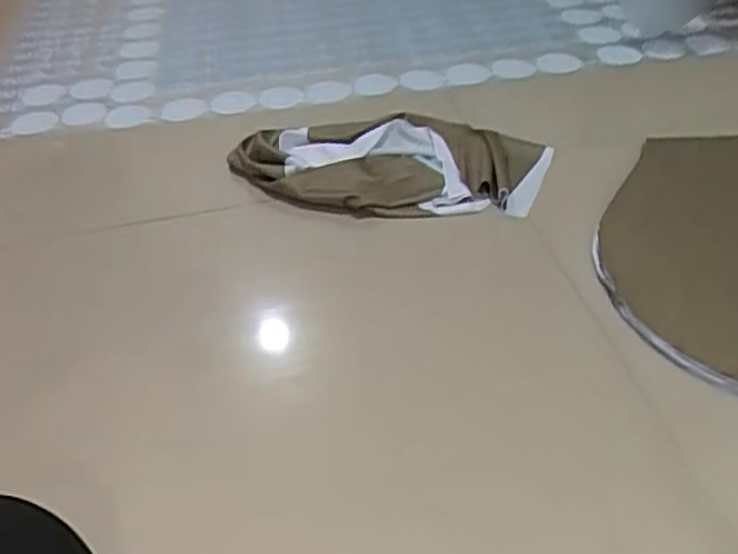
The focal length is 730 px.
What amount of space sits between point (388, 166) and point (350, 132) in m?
0.101

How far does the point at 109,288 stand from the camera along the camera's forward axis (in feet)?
3.210

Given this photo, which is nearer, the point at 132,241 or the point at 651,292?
the point at 651,292

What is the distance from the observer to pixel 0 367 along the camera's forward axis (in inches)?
43.38

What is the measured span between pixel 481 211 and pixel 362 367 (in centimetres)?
26.0

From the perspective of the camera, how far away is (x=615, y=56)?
1056 mm

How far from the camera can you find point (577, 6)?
1178mm

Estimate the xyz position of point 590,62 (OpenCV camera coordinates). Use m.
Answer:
(0.315, -0.304, 1.044)

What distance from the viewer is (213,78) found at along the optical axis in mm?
1001

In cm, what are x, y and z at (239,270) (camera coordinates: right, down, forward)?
(-15.7, -0.7, 89.2)

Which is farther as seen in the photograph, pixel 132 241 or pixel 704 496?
pixel 132 241

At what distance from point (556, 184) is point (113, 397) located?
0.700 meters

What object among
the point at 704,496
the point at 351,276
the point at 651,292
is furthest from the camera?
the point at 351,276

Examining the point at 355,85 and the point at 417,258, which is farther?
the point at 355,85

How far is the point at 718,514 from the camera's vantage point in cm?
56.1

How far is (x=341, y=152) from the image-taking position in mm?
885

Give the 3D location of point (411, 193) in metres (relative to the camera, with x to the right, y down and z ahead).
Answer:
(0.047, -0.093, 0.811)

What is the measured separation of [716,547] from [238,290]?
0.585m

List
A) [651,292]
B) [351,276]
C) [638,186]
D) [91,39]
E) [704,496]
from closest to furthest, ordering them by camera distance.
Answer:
[704,496] → [651,292] → [638,186] → [351,276] → [91,39]

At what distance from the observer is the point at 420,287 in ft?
2.670

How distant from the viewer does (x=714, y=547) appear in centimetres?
54.8

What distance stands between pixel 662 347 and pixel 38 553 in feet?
1.632

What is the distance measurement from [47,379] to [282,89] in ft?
1.764
